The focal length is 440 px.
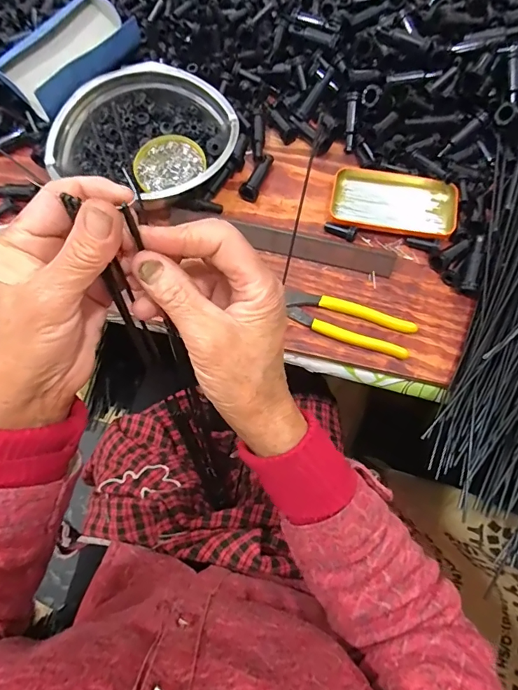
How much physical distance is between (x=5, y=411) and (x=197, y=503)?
374 mm

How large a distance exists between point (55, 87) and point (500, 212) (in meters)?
0.537

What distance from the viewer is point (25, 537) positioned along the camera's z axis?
0.300 metres

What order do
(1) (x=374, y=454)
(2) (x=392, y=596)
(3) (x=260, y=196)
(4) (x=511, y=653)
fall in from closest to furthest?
(2) (x=392, y=596) < (3) (x=260, y=196) < (4) (x=511, y=653) < (1) (x=374, y=454)

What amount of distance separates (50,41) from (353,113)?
0.398m

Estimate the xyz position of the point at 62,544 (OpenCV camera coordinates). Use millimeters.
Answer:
(-267, 271, 595)

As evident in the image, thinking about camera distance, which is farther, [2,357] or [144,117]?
[144,117]

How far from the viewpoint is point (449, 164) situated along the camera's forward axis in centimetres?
51.7

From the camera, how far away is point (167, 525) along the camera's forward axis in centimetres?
52.2

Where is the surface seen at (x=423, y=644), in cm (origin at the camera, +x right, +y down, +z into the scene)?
(10.3, 18.8, 27.4)

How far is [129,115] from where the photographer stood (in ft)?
1.798

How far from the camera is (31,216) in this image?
0.748 ft

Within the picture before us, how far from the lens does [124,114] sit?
0.547m

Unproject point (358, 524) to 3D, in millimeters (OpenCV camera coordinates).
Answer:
(64, 116, 281)

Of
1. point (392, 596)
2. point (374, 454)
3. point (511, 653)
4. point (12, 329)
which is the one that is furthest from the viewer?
point (374, 454)

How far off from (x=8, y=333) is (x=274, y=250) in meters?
0.346

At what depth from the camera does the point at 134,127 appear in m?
0.552

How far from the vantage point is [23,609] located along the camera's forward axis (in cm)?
32.3

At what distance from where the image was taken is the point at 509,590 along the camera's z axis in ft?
2.190

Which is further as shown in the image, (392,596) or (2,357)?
(392,596)

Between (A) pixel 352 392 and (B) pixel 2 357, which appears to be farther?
(A) pixel 352 392

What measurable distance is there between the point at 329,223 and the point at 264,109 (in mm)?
199

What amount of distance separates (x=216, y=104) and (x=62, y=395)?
16.61 inches
